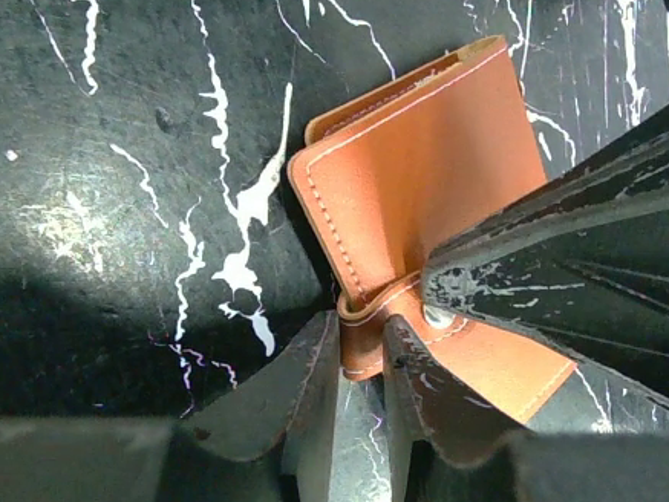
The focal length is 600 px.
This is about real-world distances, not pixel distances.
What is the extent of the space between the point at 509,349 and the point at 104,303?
112mm

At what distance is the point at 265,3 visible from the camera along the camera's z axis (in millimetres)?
138

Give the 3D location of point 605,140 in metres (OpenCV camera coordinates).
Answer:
(0.105, -0.043, 0.225)

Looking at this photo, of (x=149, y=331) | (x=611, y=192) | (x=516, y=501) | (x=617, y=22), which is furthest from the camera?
(x=617, y=22)

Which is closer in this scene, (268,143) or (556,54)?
(268,143)

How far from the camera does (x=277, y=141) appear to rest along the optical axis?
0.142 m

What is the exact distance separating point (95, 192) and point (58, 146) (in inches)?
0.42

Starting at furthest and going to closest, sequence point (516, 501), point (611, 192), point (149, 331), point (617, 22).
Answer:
point (617, 22)
point (149, 331)
point (611, 192)
point (516, 501)

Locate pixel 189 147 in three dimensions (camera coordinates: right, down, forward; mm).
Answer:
(-31, -22, 130)

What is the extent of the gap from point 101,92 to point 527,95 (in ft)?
0.444

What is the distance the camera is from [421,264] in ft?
0.504

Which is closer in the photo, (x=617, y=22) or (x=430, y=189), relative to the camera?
(x=430, y=189)

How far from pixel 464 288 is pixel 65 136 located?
0.089 meters

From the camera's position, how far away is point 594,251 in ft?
0.382

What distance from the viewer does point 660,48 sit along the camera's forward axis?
9.67 inches

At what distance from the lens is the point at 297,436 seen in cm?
7.5

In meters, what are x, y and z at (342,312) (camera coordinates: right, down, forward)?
(0.002, 0.015, 0.148)

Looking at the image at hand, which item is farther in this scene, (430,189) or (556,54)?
(556,54)

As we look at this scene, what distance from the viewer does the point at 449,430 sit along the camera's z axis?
7.7 centimetres

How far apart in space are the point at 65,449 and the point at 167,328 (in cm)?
9.8

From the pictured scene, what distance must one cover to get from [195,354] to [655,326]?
0.325ft

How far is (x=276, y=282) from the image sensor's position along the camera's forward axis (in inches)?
5.69

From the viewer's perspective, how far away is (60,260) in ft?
0.382
